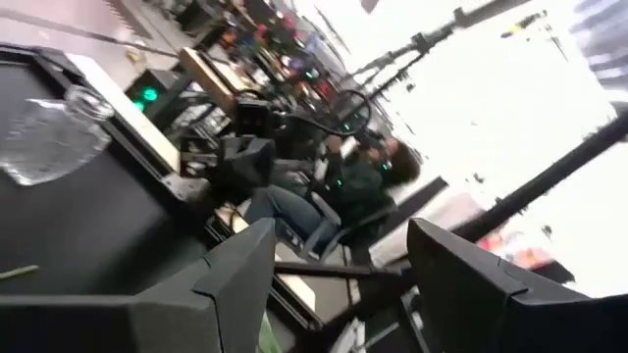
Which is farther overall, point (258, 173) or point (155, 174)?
point (155, 174)

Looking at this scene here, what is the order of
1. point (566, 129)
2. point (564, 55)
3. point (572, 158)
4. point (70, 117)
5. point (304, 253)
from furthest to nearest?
point (566, 129), point (564, 55), point (304, 253), point (572, 158), point (70, 117)

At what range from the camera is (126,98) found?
0.70 meters

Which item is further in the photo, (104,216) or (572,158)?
(572,158)

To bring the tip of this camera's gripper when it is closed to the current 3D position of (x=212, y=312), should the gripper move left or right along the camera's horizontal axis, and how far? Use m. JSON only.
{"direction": "left", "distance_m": 0.028}

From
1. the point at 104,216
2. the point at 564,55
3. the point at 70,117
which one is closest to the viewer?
the point at 70,117

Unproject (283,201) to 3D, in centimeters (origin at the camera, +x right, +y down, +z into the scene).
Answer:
(-20.0, 13.6, 194.1)

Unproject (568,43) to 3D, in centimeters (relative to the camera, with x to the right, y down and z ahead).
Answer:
(169.3, -90.9, 210.7)

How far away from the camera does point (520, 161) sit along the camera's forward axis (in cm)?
401.1

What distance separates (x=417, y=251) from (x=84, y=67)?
75.2cm

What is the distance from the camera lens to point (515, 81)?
3.50 meters

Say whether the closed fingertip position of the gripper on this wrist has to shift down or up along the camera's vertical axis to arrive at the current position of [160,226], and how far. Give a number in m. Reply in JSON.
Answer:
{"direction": "down", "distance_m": 0.058}

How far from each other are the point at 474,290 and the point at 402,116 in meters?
5.18

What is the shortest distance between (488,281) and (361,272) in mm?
574

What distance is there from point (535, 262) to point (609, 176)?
1627 millimetres

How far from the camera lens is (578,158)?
546mm

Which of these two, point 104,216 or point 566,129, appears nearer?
point 104,216

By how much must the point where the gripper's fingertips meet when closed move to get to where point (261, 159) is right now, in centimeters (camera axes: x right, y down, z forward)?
(-7.9, -4.4, 29.3)

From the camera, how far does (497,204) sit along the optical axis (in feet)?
1.91

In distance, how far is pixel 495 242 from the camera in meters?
2.80

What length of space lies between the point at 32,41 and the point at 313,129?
2.49m

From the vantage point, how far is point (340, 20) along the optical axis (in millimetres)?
4767

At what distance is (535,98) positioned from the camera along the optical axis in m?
3.38

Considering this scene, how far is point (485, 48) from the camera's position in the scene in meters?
3.60

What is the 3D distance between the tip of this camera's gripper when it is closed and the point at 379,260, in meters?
3.57

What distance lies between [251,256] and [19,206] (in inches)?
16.52

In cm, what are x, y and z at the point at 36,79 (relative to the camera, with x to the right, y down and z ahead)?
(-45.0, -16.0, 50.7)
